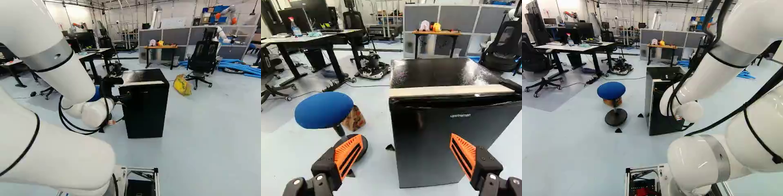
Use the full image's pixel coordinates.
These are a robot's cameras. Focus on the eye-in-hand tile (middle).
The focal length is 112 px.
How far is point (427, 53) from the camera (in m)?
3.127
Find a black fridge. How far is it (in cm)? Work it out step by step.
Position in the image: (447, 131)
Edge pixels: (391, 124), (515, 116)
Size in the image = sqrt((515 - 391)^2 + (124 - 116)^2) = 124 px
Real size ≈ 44.9 cm
Depth = focal length * real size / size in the image = 112 * 44.9 / 124 = 40.6 cm
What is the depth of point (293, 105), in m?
1.588
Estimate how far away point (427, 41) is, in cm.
294.5
